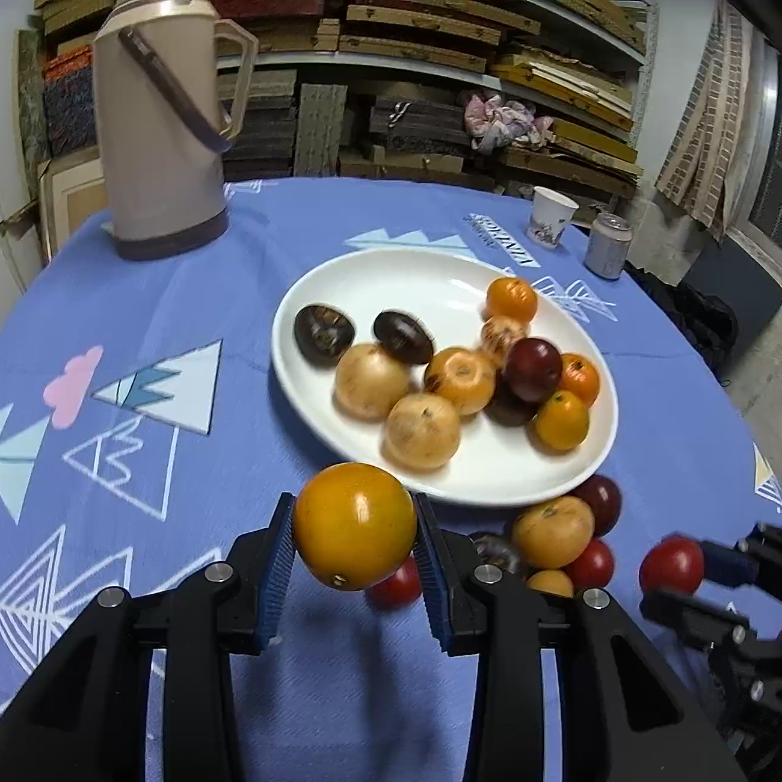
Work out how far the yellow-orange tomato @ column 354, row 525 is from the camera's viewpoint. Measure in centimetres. Somewhere near 9.5 cm.
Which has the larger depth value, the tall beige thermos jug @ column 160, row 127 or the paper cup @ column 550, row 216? The paper cup is further away.
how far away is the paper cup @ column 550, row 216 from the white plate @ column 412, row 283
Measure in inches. Best guess: 12.3 in.
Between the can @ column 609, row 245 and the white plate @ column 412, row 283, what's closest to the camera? It's the white plate.
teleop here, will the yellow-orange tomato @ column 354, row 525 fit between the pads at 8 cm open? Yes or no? Yes
